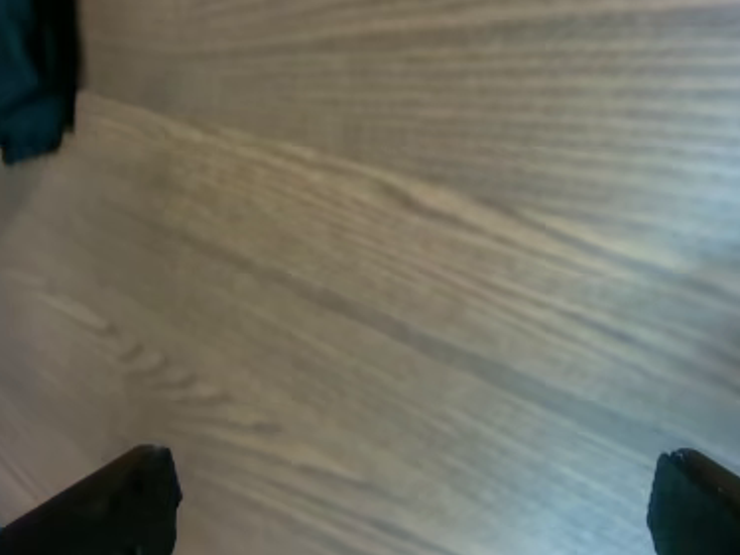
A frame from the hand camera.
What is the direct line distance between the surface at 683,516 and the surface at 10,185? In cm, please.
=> 61.9 centimetres
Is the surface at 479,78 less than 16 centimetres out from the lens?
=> nope
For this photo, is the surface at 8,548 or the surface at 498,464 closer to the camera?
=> the surface at 8,548
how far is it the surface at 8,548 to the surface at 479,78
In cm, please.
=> 26.8 centimetres
